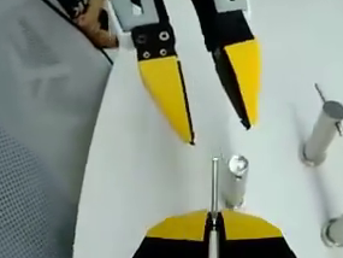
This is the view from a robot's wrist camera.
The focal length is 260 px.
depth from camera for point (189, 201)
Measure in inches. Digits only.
8.0
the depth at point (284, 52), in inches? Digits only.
11.9
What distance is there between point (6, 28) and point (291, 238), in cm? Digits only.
33.2
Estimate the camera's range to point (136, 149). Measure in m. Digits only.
0.242
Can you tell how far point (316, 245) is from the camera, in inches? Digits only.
6.2
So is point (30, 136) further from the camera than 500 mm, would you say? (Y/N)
N
